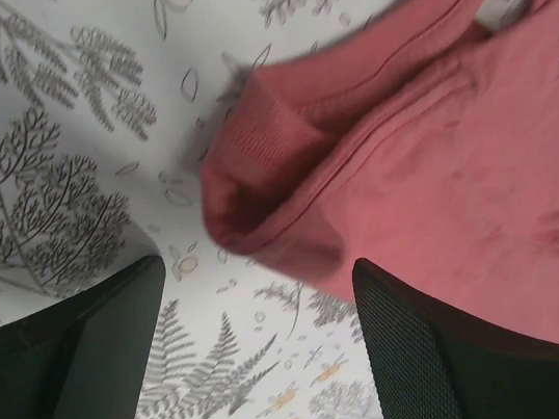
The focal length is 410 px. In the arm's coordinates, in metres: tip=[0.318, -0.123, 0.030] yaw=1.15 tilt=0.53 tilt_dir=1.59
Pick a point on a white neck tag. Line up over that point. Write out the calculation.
White neck tag: at (502, 8)
Spot straight below the gripper: (234, 239)
Gap right in the image: about 0.102 m
Gap up in the image: about 0.078 m
Image right, in the arm's axes = (cos(yaw), sin(yaw)) = (cos(1.15), sin(1.15)) = (0.408, 0.913)
Image up, in the arm's axes = (-sin(yaw), cos(yaw)) = (-0.913, 0.408)
Move = gap right * image right + gap up * image up = 0.102 * (0.408, 0.913) + 0.078 * (-0.913, 0.408) = (-0.030, 0.125) m
Goal = tip + move = (0.318, -0.123) + (-0.030, 0.125) = (0.288, 0.002) m
Length of the move = sqrt((-0.030)^2 + 0.125^2) = 0.129 m
Already lined up (within 0.02 m)? 0.129 >= 0.02, so no
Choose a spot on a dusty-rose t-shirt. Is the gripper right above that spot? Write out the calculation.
Dusty-rose t-shirt: at (426, 149)
Spot straight below the gripper: (234, 239)
Gap right in the image: about 0.070 m
Gap up in the image: about 0.034 m
Image right, in the arm's axes = (cos(yaw), sin(yaw)) = (cos(1.15), sin(1.15)) = (0.408, 0.913)
Image up, in the arm's axes = (-sin(yaw), cos(yaw)) = (-0.913, 0.408)
Move = gap right * image right + gap up * image up = 0.070 * (0.408, 0.913) + 0.034 * (-0.913, 0.408) = (-0.002, 0.078) m
Goal = tip + move = (0.318, -0.123) + (-0.002, 0.078) = (0.316, -0.045) m
Length of the move = sqrt((-0.002)^2 + 0.078^2) = 0.078 m
Lined up (within 0.02 m)? 0.078 >= 0.02, so no
